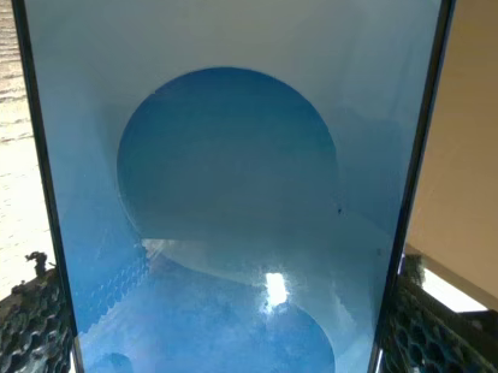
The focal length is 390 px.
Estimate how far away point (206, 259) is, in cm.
8.7
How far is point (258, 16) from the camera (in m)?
0.072
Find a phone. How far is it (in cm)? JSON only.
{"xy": [233, 58], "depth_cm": 7.5}
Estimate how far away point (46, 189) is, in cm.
8.2
